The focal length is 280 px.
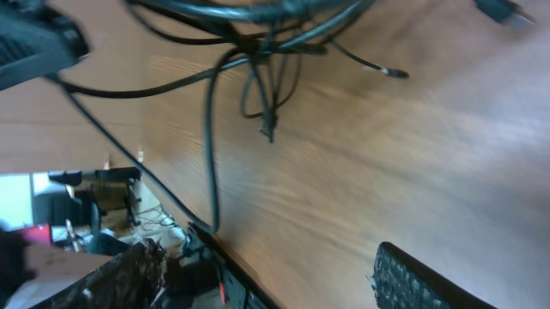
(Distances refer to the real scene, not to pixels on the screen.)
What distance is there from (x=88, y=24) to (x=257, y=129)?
627mm

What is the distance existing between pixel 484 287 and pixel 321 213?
0.190m

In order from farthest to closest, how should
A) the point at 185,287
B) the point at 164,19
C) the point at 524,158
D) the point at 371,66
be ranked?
1. the point at 164,19
2. the point at 185,287
3. the point at 371,66
4. the point at 524,158

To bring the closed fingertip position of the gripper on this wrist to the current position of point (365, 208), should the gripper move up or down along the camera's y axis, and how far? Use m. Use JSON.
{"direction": "down", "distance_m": 0.033}

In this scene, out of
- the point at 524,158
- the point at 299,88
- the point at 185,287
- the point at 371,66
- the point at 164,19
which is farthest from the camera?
the point at 164,19

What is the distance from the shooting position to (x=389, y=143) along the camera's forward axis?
0.315 metres

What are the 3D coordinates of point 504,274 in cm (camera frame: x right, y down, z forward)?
(20.5, 10.7, 24.3)

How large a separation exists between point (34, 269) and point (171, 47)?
23.52 inches

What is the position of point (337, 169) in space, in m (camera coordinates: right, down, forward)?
(0.086, 0.022, 0.369)

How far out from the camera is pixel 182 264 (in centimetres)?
51.6

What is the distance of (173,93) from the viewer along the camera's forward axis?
0.740 m

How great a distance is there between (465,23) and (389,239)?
0.766ft

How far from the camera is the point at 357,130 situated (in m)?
0.343

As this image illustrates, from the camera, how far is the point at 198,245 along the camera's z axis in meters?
0.611

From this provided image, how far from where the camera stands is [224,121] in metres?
0.561

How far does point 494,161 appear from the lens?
0.244 meters

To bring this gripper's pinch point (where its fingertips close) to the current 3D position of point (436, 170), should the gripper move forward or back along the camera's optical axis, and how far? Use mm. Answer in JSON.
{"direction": "forward", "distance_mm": 185}

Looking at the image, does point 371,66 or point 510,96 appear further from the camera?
point 371,66

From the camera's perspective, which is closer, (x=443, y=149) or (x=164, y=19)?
(x=443, y=149)

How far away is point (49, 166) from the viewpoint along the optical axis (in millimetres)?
795

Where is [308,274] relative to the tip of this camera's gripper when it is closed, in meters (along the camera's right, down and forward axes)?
(0.054, 0.147, 0.321)

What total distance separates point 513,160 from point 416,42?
0.143 m

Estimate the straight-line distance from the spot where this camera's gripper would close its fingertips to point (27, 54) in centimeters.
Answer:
13.4

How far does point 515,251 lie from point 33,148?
1.016m

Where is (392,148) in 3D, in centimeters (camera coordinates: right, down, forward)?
(13.5, -0.6, 31.2)

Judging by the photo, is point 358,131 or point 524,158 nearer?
point 524,158

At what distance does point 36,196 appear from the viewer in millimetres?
3085
